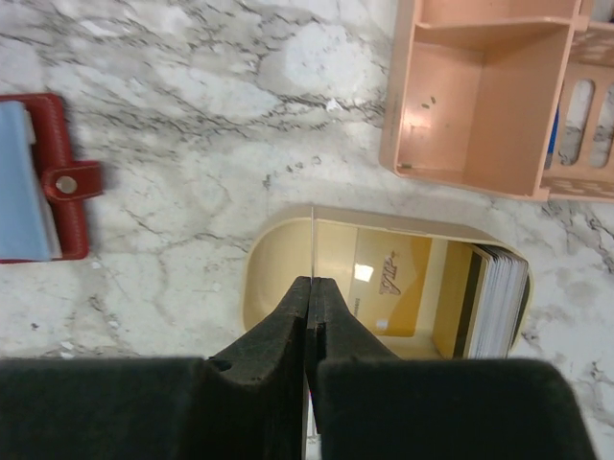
[request] Depth of the credit card at column 312, row 240 from the viewer? Roughly is fine.
[reply] 29 cm
[request] Depth of point column 43, row 249 from the viewer? Roughly is fine.
[reply] 27 cm
[request] Depth of point column 434, row 226 from the viewer? Roughly is fine.
[reply] 28 cm
[request] Depth of point column 531, row 259 from the viewer? Roughly is fine.
[reply] 31 cm
[request] Depth of point column 157, row 132 from the viewer? Roughly is fine.
[reply] 27 cm
[request] Depth of point column 229, row 282 from the viewer? Roughly is fine.
[reply] 30 cm
